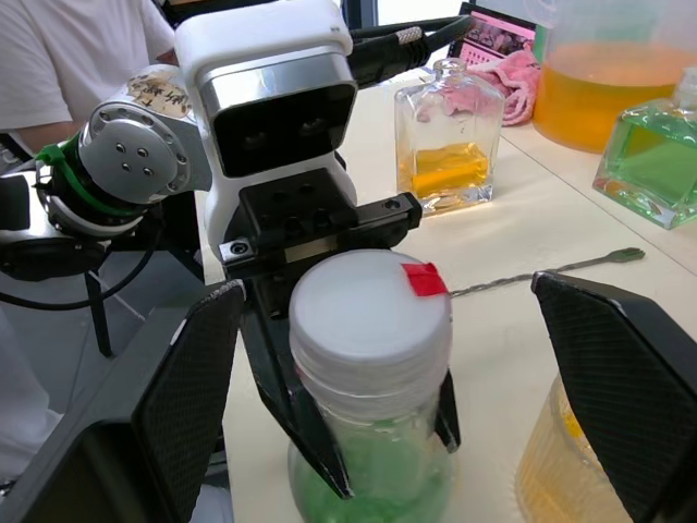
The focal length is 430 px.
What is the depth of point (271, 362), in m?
0.140
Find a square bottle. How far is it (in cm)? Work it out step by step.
Location: (449, 136)
Edge pixels: (449, 59), (449, 210)
Size in the image = 210 - 59 = 151 px
Physical size ≈ 14.4 cm
Depth = focal length * physical size / size in the image = 430 * 14.4 / 151 = 41.0 cm
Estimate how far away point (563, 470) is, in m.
0.194
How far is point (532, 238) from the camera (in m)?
0.401
